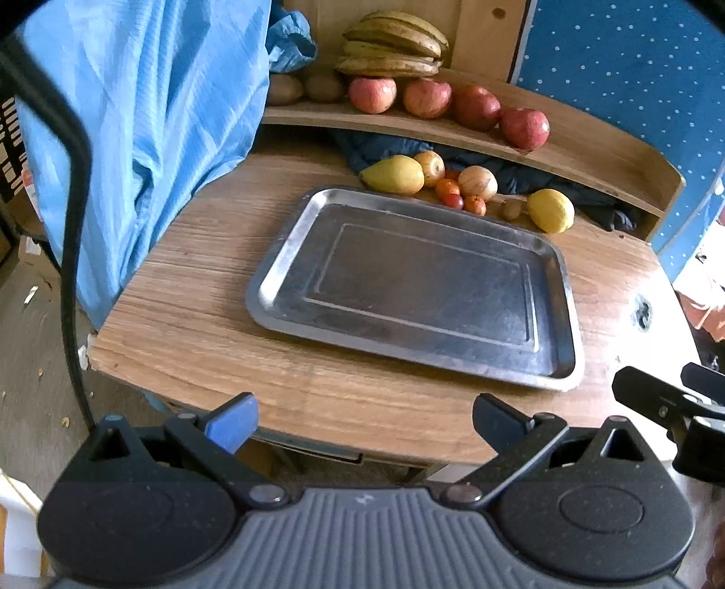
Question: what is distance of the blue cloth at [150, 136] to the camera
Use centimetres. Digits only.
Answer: 24.4

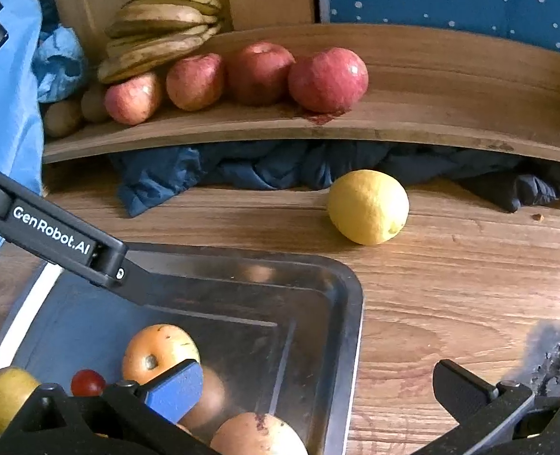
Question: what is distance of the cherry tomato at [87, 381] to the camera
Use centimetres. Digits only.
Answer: 19.4

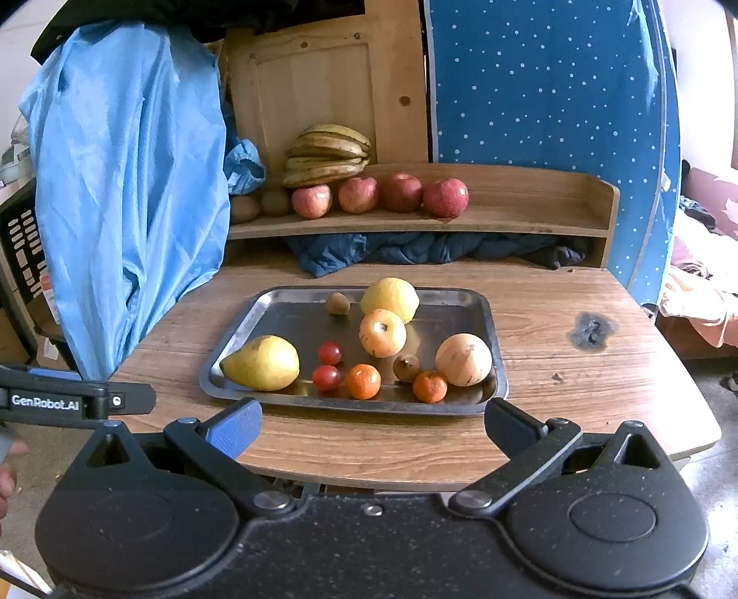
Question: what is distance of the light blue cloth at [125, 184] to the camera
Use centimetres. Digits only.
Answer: 34.1

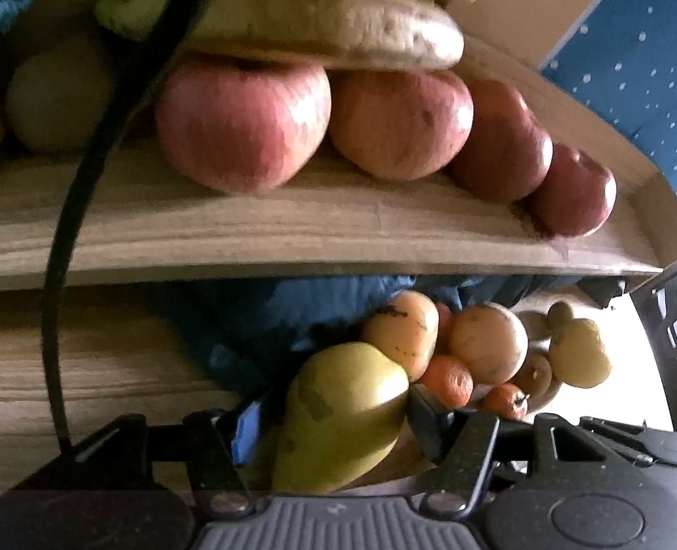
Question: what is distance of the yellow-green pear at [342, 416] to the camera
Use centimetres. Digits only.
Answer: 12.3

